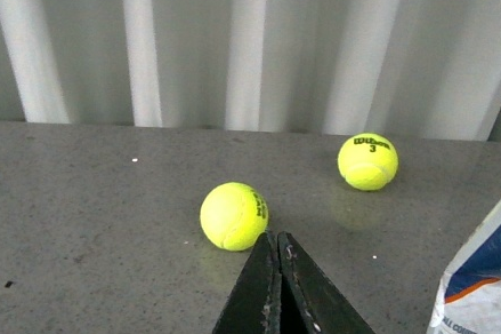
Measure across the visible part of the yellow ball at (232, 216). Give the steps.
Actual size: about 6.4 cm
Endpoints: (210, 239), (257, 193)
Size in the image = sqrt((257 - 210)^2 + (239 - 193)^2) = 66 px
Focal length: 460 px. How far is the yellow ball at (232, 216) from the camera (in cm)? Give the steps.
Depth = focal length * actual size / size in the image = 460 * 6.4 / 66 = 44.6 cm
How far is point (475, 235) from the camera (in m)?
0.28
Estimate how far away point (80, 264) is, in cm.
43.8
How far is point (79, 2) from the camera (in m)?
0.58
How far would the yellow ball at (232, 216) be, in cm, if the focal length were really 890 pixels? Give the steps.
Depth = focal length * actual size / size in the image = 890 * 6.4 / 66 = 86.3 cm
